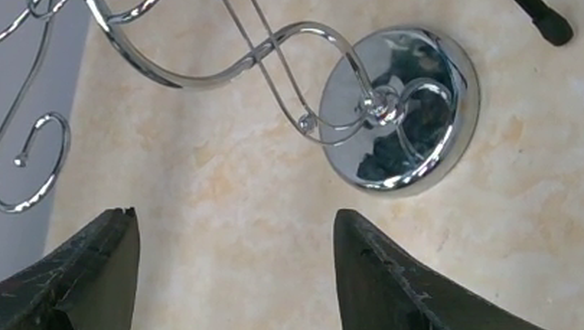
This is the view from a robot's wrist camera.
A string stretched from point <78, 20> to point <143, 242> would measure 16.7 inches.
Along the camera's viewing axis, point <512, 251> is 18.0 inches out.
As far as I can tell, point <2, 3> is 34.9 inches from the camera.
Between point <78, 20> and point <306, 251>, the one that lies farther from the camera is point <78, 20>.
In this photo, of point <175, 149> and point <268, 185>, the more distant one is point <175, 149>.
